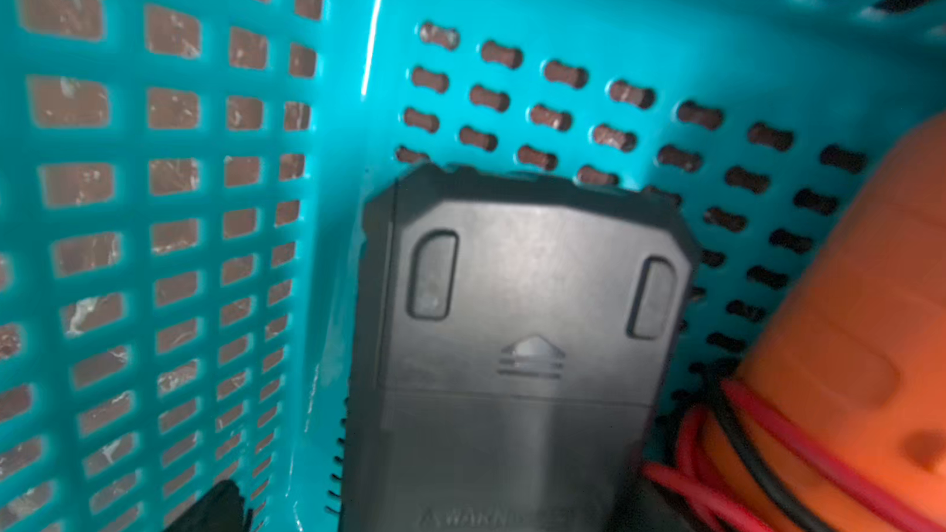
Prompt: Robot self-check: advance 0.03 meters in gripper direction; still short of the basket at (349, 73)?
Response: yes

Prompt: in gripper-cam coordinates, is the orange meter at (877, 285) an up move or a down move?
Response: up

Prompt: With a tolerance of 0.03 meters, is the gripper pointed at the black multimeter at (530, 298)?
Response: no

Prompt: Along the gripper's own up/down axis, how far is the basket at (349, 73) from the gripper's pointing line, in m? Just the number. Positive means up.
Response: 0.085

Prompt: Looking down from my wrist, is the basket at (349, 73) off to my left?
Response: yes

Prompt: Where does the orange meter at (877, 285) sit laterally compared with the fingertips, in m? Just the number. Use signs: + is right.
Response: 0.068

